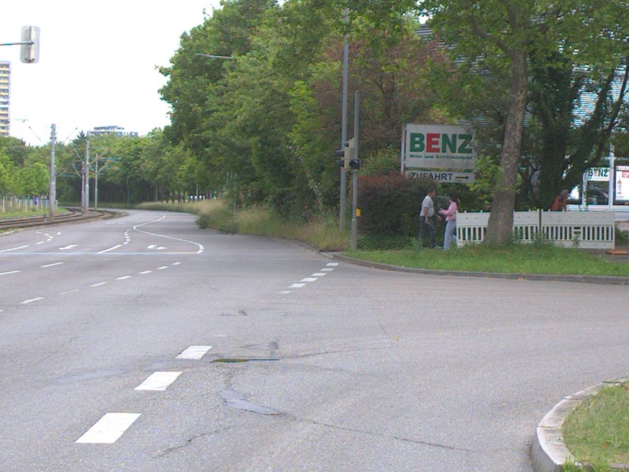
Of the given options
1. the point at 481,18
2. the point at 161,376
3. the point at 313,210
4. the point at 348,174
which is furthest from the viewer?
the point at 313,210

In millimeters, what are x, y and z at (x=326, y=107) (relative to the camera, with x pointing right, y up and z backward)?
(380, 3997, -58905)

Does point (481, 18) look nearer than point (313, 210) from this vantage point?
Yes

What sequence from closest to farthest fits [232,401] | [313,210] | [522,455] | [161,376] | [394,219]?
[522,455] → [232,401] → [161,376] → [394,219] → [313,210]

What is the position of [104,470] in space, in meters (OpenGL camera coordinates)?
(-1.18, -1.30, -10.60)

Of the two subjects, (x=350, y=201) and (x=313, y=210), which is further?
(x=313, y=210)

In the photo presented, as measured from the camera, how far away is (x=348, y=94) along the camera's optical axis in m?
58.4

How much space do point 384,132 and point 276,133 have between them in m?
14.6

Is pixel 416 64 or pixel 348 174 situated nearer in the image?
pixel 416 64

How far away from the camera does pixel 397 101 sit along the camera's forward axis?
58589 mm

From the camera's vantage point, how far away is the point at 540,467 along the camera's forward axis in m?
11.0

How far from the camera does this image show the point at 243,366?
17.1 m

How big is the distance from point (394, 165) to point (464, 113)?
316 cm

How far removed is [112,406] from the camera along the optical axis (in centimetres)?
1354

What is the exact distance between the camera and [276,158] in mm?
73958

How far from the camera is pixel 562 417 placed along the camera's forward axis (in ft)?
39.7

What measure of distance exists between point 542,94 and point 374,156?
6334mm

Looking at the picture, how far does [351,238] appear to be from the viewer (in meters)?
53.3

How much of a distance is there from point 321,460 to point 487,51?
3439cm

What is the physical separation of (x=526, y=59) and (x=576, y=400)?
36.7 metres

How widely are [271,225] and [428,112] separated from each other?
26.0m

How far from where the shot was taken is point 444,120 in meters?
58.7

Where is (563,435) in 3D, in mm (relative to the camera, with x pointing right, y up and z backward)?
(1485, -1182, -11213)
